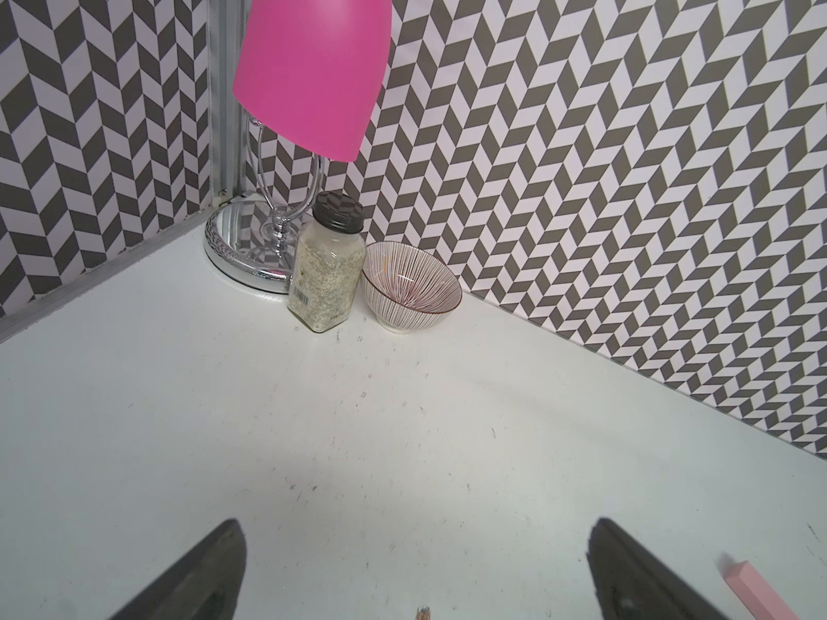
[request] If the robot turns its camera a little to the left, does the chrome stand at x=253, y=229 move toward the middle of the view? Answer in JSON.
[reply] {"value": "yes"}
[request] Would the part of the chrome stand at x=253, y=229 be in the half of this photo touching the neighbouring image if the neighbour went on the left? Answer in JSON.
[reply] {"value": "yes"}
